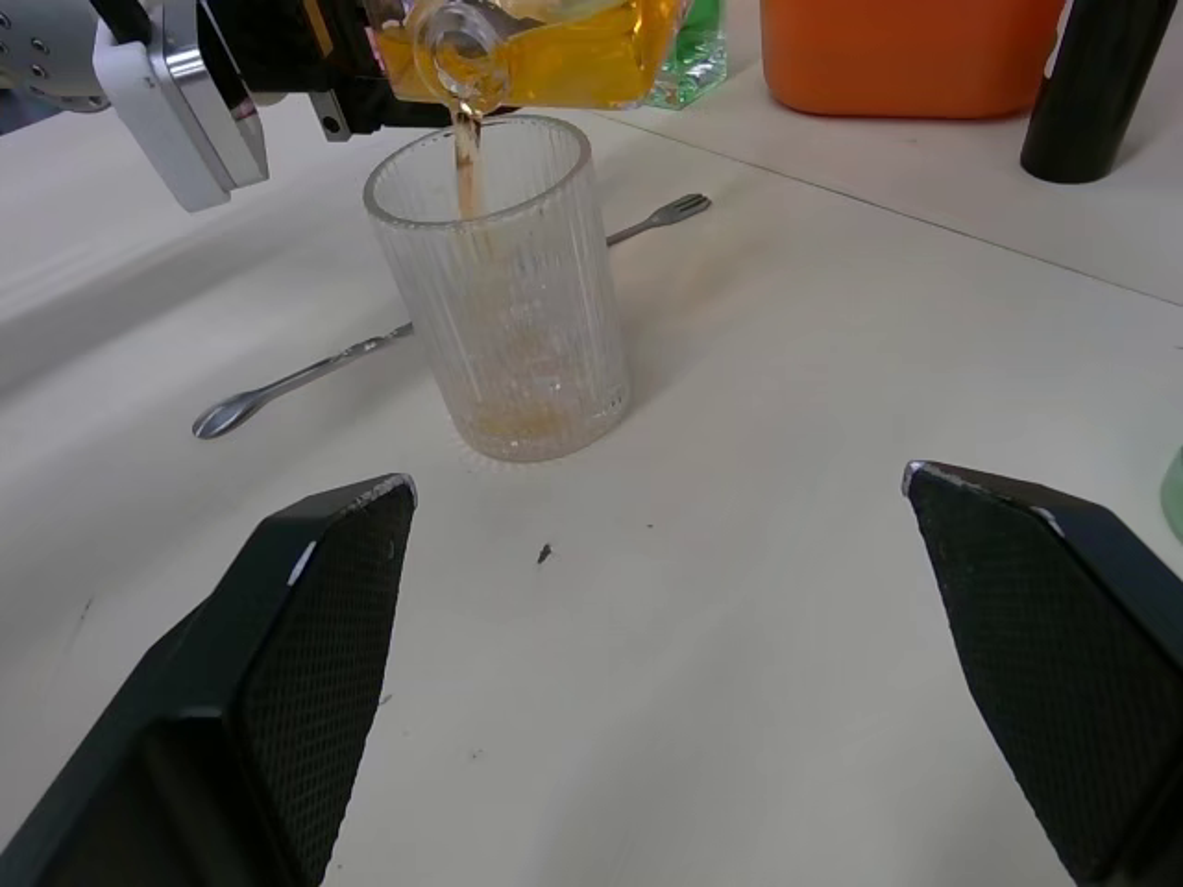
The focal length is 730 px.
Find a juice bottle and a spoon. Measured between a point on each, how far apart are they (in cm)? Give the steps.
Juice bottle: pixel (483, 54), depth ~ 20.7 cm
Spoon: pixel (228, 414), depth ~ 29.2 cm
Gap across the image ~ 15.4 cm
Depth gap = 29.2 - 20.7 = 8.5 cm
Total distance = sqrt(gap across the image**2 + depth gap**2) = sqrt(15.4**2 + 8.5**2) = 17.6 cm
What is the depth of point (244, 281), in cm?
36.6
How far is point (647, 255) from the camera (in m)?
0.331
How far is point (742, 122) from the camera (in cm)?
41.5
